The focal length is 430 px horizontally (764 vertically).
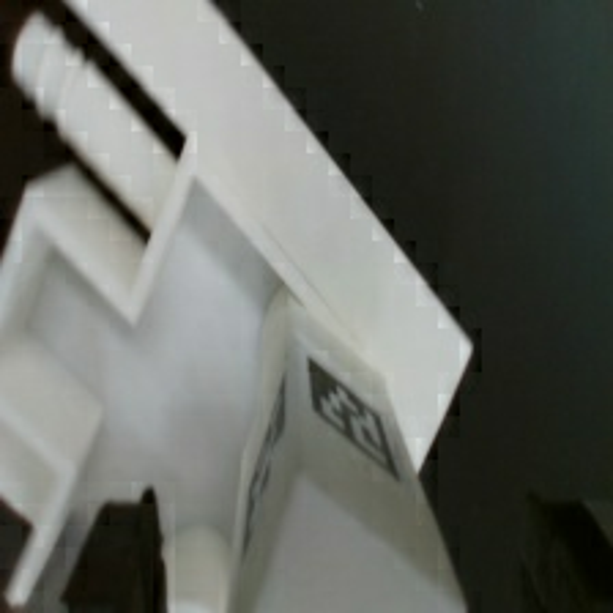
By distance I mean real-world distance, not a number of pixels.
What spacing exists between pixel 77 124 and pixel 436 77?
115 millimetres

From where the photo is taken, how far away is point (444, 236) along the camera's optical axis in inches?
6.31

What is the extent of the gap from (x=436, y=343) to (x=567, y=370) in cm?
7.6

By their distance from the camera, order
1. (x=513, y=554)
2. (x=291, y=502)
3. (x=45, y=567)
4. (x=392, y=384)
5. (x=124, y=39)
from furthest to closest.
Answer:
(x=513, y=554) → (x=45, y=567) → (x=392, y=384) → (x=124, y=39) → (x=291, y=502)

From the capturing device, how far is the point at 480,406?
0.173m

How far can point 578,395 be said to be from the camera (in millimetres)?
177

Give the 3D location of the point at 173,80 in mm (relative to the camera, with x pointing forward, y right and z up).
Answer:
(115, -36, 33)

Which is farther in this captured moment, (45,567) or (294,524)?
(45,567)

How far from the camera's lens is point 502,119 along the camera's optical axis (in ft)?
0.511

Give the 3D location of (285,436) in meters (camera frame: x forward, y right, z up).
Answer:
(0.082, -0.005, -0.014)

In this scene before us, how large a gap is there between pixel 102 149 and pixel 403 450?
97 millimetres

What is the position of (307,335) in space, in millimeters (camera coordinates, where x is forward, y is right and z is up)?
(113, -1, -5)

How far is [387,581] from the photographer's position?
70 mm

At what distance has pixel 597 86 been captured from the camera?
15.8cm

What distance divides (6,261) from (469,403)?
160 millimetres

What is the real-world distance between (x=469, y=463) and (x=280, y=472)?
123 mm

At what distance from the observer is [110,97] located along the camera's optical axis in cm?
12.7

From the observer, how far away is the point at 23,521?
15.9 cm

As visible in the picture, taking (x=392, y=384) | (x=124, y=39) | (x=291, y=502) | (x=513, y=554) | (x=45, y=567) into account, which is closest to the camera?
(x=291, y=502)

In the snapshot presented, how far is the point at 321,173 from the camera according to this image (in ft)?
0.401

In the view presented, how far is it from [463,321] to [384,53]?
6.5 cm

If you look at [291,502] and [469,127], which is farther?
[469,127]

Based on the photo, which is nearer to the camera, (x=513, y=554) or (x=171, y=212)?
(x=171, y=212)
